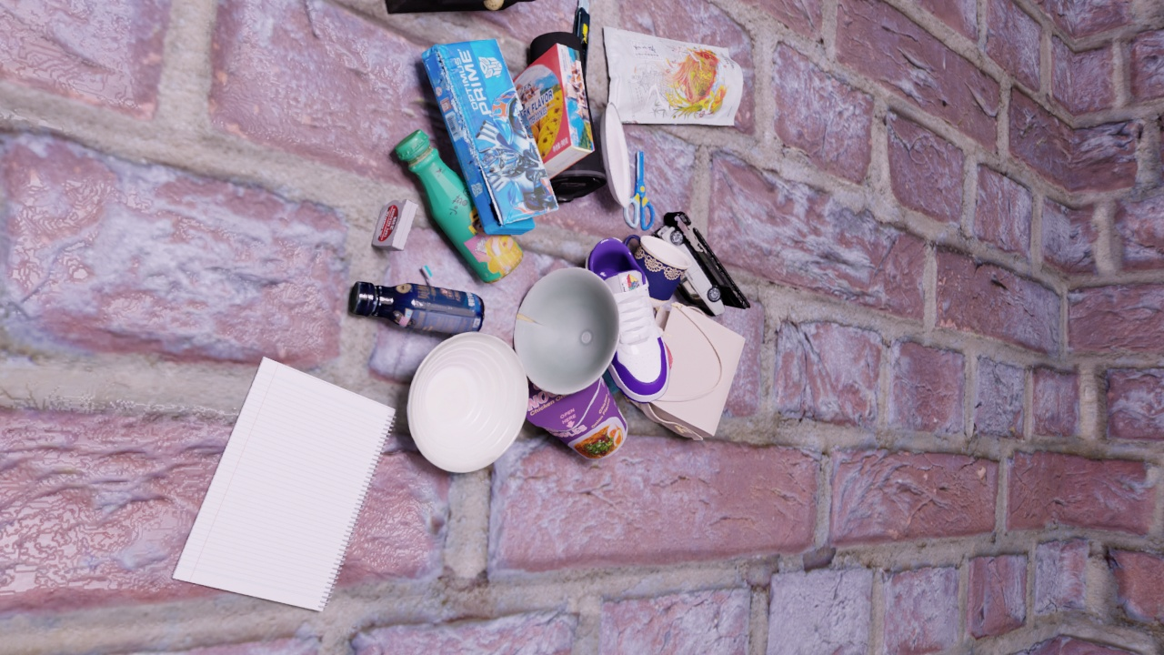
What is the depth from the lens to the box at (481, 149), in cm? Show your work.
Edge pixels: (456, 42), (524, 233)
Physical size across the line of sight ~ 25.3 cm
Size in pixels = sqrt((524 - 456)**2 + (233 - 42)**2) = 203 px
Focal length ~ 830 px
Depth = focal length * physical size / size in pixels = 830 * 25.3 / 203 = 103.4 cm
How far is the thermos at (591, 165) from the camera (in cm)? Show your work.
Edge pixels: (553, 31), (583, 197)
Physical size across the line of sight ~ 23.5 cm
Size in pixels = sqrt((583 - 553)**2 + (197 - 31)**2) = 169 px
Depth = focal length * physical size / size in pixels = 830 * 23.5 / 169 = 115.4 cm
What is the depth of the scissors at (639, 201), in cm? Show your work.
Edge pixels: (644, 153), (628, 225)
Physical size across the line of sight ~ 11.8 cm
Size in pixels = sqrt((644 - 628)**2 + (225 - 153)**2) = 74 px
Depth = focal length * physical size / size in pixels = 830 * 11.8 / 74 = 132.4 cm
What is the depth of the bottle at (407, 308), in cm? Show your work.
Edge pixels: (349, 294), (484, 317)
Physical size across the line of sight ~ 16.7 cm
Size in pixels = sqrt((484 - 349)**2 + (317 - 294)**2) = 137 px
Depth = focal length * physical size / size in pixels = 830 * 16.7 / 137 = 101.2 cm
